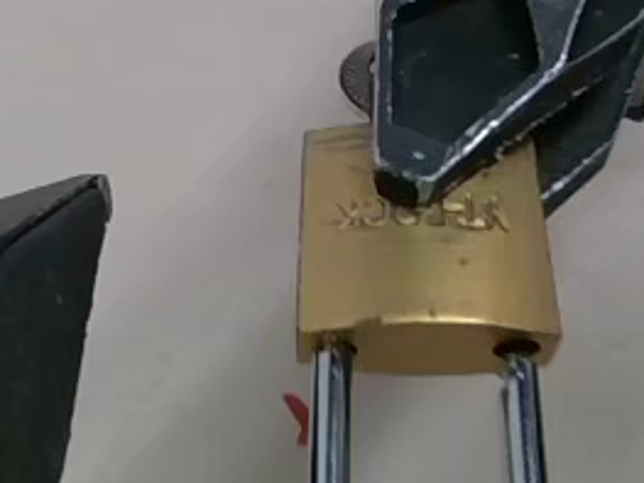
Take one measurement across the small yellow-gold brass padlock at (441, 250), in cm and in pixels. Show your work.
Actual size: about 2.3 cm
Endpoints: (302, 247), (549, 254)
Size in the image = sqrt((549 - 302)^2 + (254 - 247)^2) = 247 px
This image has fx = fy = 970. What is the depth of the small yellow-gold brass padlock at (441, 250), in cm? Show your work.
Depth = focal length * actual size / size in the image = 970 * 2.3 / 247 = 9.0 cm
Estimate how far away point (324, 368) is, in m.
0.089
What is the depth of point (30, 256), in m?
0.081
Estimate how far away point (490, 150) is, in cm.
9.2
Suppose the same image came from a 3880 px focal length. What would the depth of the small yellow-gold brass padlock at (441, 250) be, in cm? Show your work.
Depth = focal length * actual size / size in the image = 3880 * 2.3 / 247 = 36.1 cm
